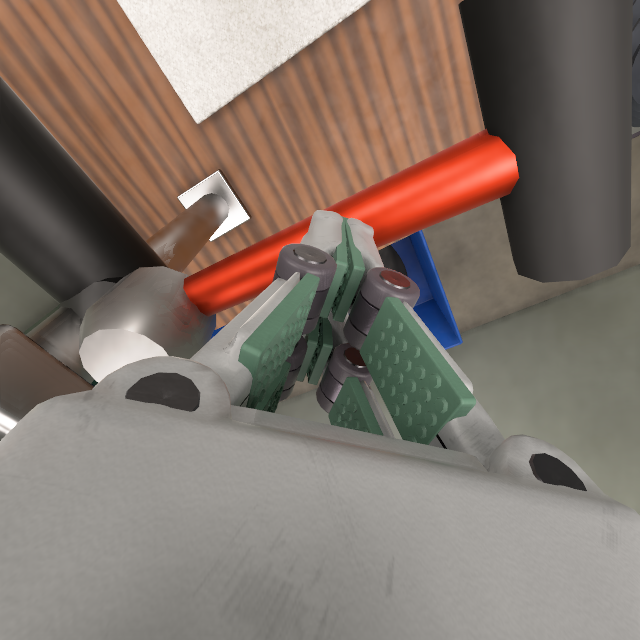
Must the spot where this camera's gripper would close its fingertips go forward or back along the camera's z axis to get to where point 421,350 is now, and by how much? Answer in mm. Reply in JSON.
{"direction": "back", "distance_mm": 61}

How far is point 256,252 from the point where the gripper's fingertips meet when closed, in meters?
0.04

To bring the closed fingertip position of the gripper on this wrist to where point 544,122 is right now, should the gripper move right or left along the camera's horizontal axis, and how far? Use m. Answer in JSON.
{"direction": "right", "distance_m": 0.066}

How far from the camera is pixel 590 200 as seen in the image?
0.11 meters

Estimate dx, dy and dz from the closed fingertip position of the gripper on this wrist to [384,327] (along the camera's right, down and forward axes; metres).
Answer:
(0.014, 0.015, -0.048)

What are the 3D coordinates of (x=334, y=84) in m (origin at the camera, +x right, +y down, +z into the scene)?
(0.023, -0.373, 0.503)

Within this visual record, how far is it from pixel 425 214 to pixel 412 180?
14 millimetres

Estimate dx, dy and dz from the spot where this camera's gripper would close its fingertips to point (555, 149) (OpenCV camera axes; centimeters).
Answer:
(7.2, -4.1, -2.9)

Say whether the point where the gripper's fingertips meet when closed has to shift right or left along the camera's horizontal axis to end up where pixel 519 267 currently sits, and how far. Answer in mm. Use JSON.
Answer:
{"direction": "right", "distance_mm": 85}

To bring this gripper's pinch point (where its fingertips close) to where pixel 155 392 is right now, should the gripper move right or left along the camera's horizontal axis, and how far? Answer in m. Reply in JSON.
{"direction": "left", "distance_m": 0.022}

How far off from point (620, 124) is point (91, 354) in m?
0.22

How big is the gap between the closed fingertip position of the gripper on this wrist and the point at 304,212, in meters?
0.53

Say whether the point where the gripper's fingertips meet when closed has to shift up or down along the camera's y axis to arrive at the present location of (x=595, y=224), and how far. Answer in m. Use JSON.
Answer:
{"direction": "up", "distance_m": 0.020}

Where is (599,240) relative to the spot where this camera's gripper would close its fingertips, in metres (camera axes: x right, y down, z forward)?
(0.098, -0.016, -0.014)

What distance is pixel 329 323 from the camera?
0.387 ft

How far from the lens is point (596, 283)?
4.883 feet

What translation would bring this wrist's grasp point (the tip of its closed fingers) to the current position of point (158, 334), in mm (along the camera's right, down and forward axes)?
(-78, 20, 20)

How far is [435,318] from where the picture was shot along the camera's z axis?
1.43 m

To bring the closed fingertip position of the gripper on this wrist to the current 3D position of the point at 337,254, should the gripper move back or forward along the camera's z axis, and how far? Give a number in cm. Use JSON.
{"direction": "back", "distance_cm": 3.5}
